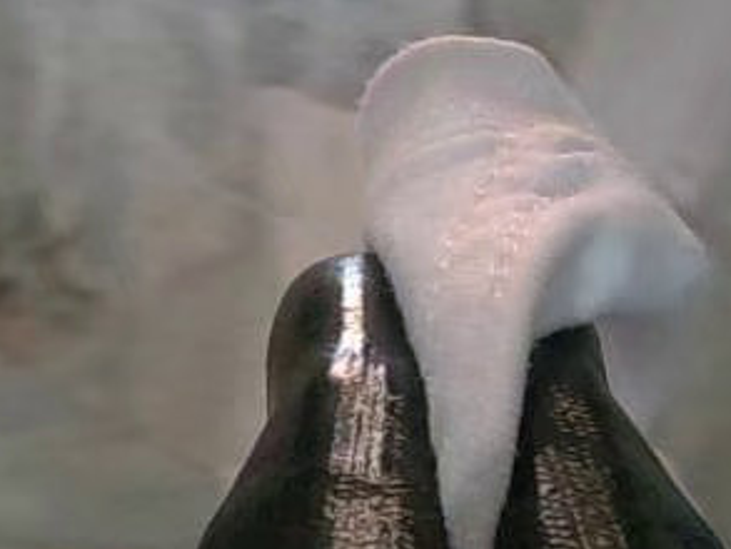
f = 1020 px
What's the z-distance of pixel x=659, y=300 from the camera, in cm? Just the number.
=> 8.3
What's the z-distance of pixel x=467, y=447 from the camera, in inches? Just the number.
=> 2.5
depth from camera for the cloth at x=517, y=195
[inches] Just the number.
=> 3.1
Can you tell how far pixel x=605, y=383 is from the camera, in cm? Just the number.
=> 7.0
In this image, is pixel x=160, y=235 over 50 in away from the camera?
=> No
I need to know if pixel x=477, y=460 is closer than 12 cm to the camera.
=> Yes
